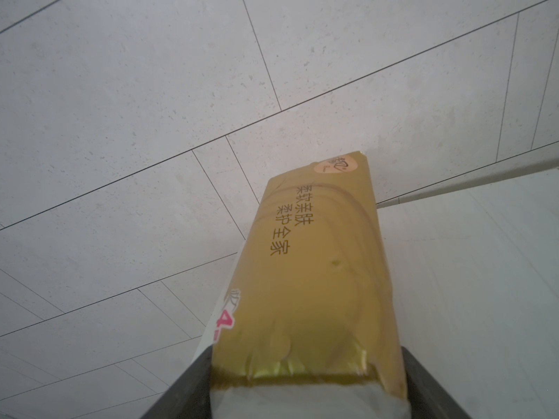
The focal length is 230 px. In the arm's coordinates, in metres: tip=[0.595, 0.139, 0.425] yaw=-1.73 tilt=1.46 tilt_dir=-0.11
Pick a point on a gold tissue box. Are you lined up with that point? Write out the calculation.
Gold tissue box: pixel (320, 276)
Spot straight below the gripper: (305, 355)
Offset right in the picture: about 0.015 m
Offset up in the picture: about 0.015 m
Picture right, in the arm's axes = (cos(yaw), sin(yaw)) = (cos(-1.73), sin(-1.73)) = (-0.159, -0.987)
Picture up, in the arm's axes = (-sin(yaw), cos(yaw)) = (0.987, -0.159)
Move = offset right * picture right + offset up * picture up = 0.015 * (-0.159, -0.987) + 0.015 * (0.987, -0.159) = (0.012, -0.017) m
New position = tip + move = (0.595, 0.139) + (0.012, -0.017) = (0.607, 0.122) m
Length of the move = sqrt(0.012^2 + (-0.017)^2) = 0.021 m
Lined up (within 0.02 m)? 0.021 >= 0.02, so no
